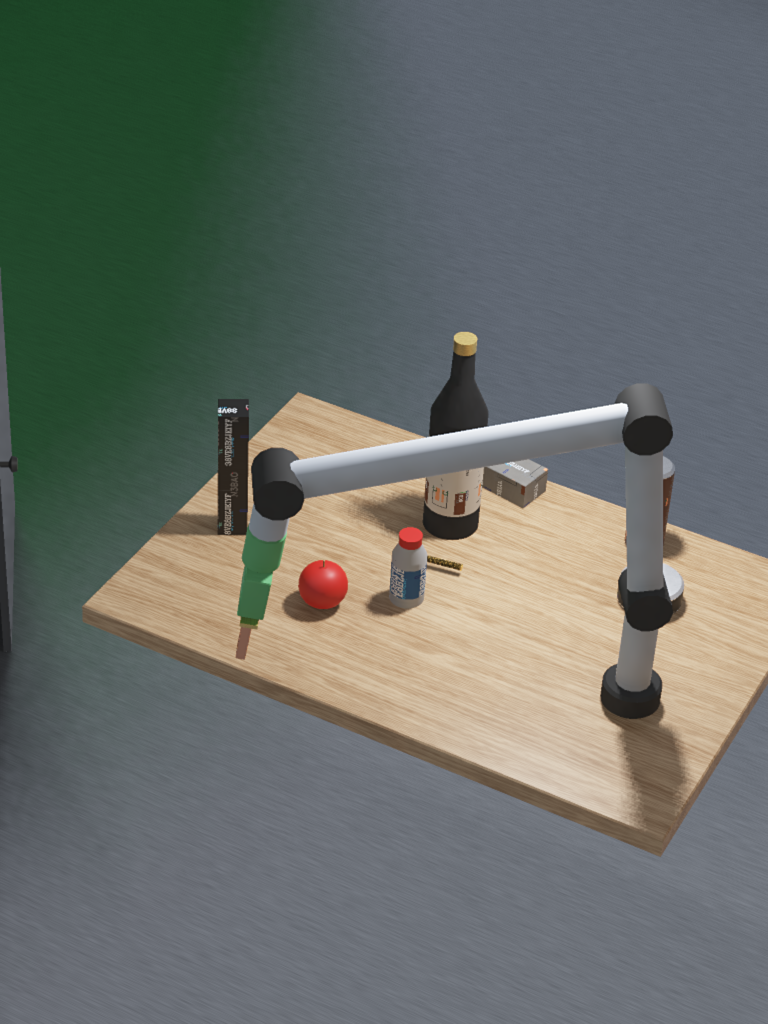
The camera sees the bottle seen at (449, 415) at a depth of 3.10 m.
Between the box seen at (516, 481) and the point at (265, 103), the one closer to the camera is the box seen at (516, 481).
Seen from the camera, the point at (20, 777) lies at a depth of 3.97 m.
